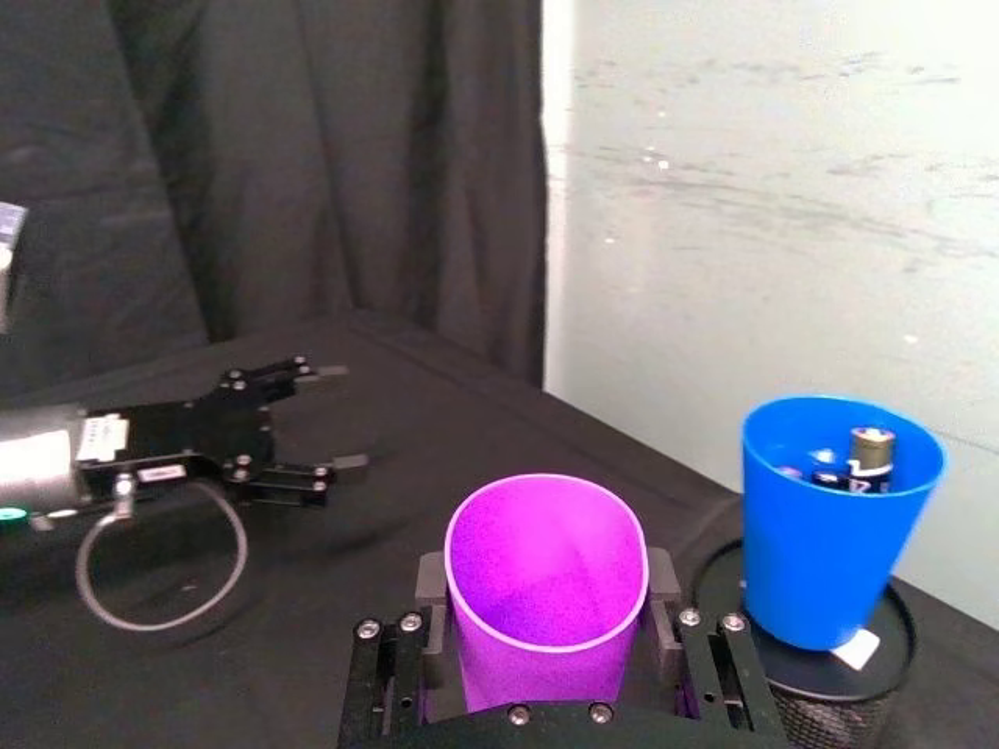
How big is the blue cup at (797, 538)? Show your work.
Actual size ≈ 9.5 cm
Endpoints: (757, 620), (866, 403)
Apparent size = √((866 − 757)² + (620 − 403)²) = 243 px
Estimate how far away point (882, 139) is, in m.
0.585
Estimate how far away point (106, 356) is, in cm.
72.5
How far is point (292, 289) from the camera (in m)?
0.830
